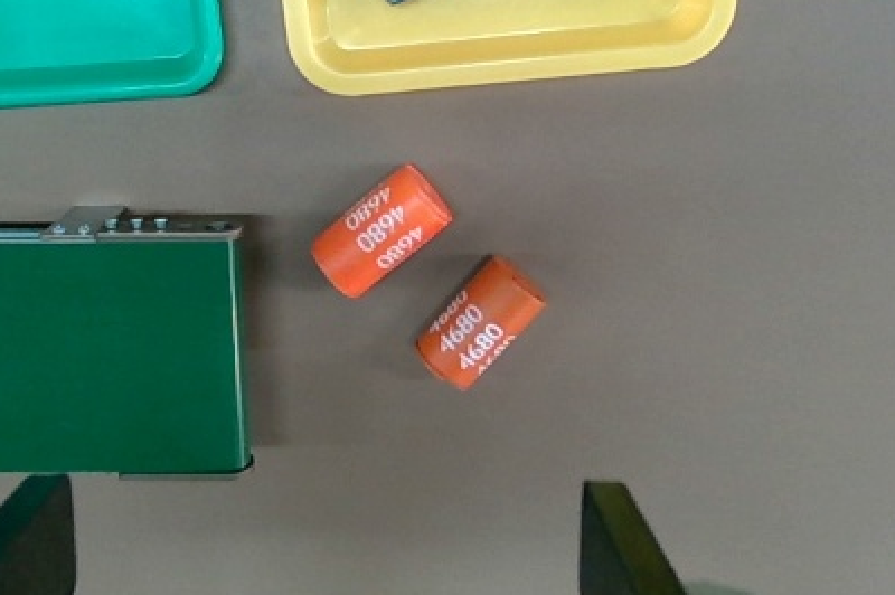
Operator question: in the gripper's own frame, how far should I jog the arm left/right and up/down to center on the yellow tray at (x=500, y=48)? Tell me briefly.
Shift 81 millimetres right and 102 millimetres up.

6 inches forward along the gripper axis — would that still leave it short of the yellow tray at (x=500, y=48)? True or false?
true

